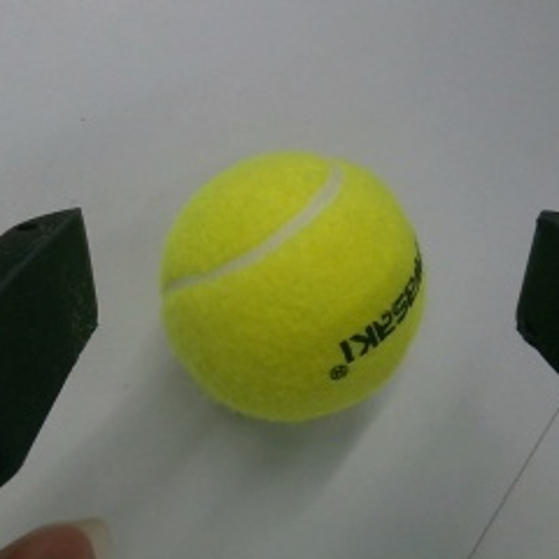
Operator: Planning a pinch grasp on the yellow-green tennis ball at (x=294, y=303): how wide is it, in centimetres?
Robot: 6.0 cm
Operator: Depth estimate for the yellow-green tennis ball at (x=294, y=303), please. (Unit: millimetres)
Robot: 101 mm
